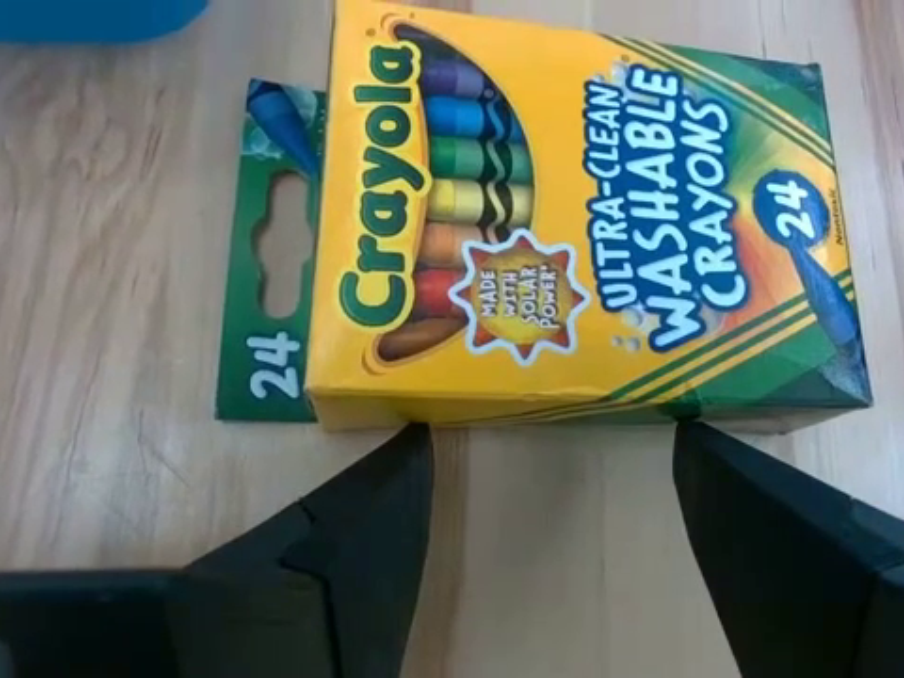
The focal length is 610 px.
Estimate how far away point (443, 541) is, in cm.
11.4
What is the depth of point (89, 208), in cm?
11.7
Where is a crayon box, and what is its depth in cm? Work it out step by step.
Position in the image: (581, 247)
Opposite edges: (321, 213), (843, 215)
Size in pixels = √((843 - 321)² + (215 - 213)²) = 522 px
Real size ≈ 9.6 cm
Depth = focal length × real size / size in pixels = 610 × 9.6 / 522 = 11.2 cm
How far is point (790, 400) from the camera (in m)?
0.106
